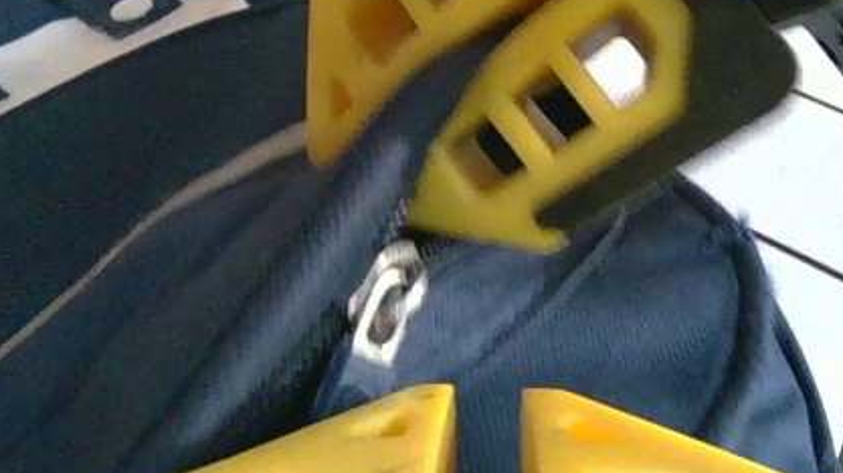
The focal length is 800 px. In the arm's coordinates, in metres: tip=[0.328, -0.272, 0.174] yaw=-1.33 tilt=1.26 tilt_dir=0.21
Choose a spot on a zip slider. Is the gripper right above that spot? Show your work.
Zip slider: pixel (381, 304)
Spot straight below the gripper: below the picture
Gap right in the picture ≈ -0.014 m
Gap up in the picture ≈ 0.012 m
Picture right, in the arm's axes = (cos(yaw), sin(yaw)) = (cos(-1.33), sin(-1.33)) = (0.238, -0.971)
Picture up, in the arm's axes = (-sin(yaw), cos(yaw)) = (0.971, 0.238)
Move = gap right × picture right + gap up × picture up = -0.014 × (0.238, -0.971) + 0.012 × (0.971, 0.238) = (0.008, 0.016) m
New position = tip + move = (0.328, -0.272) + (0.008, 0.016) = (0.336, -0.256) m
Length of the move = √(0.008² + 0.016²) = 0.018 m
Lined up (within 0.02 m)? 0.018 < 0.02, so yes
